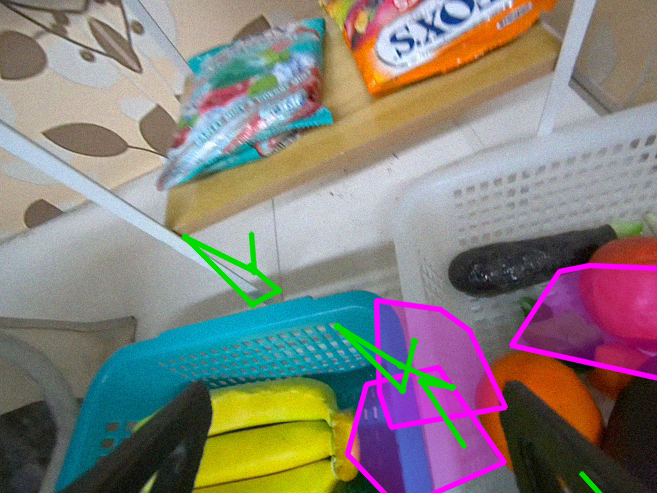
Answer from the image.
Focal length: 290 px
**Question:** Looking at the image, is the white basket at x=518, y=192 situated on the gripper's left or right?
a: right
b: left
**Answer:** a: right

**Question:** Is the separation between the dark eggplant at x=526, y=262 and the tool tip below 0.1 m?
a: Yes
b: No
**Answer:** b: No

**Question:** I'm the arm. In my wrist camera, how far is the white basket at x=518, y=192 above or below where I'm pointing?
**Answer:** Up: 0.006 m.

